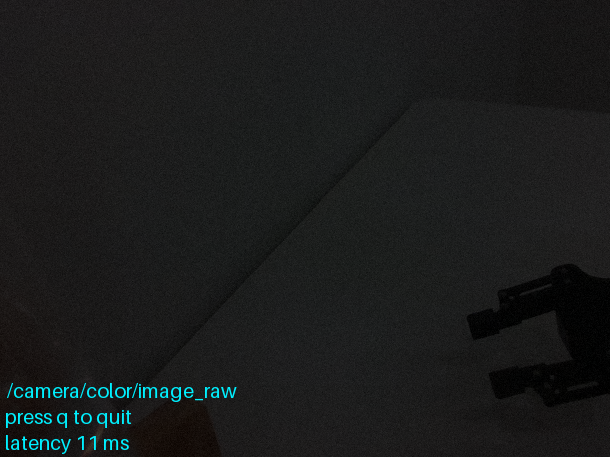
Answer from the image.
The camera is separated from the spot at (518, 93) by 1.157 m.
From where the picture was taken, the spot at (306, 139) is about 0.584 m away.
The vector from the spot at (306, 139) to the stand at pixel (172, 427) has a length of 0.384 m.
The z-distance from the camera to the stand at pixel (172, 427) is 0.248 m.
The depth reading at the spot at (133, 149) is 0.396 m.
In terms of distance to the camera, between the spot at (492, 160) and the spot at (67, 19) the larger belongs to the spot at (492, 160).
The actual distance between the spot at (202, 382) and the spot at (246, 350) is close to 0.042 m.
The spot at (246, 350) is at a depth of 0.465 m.
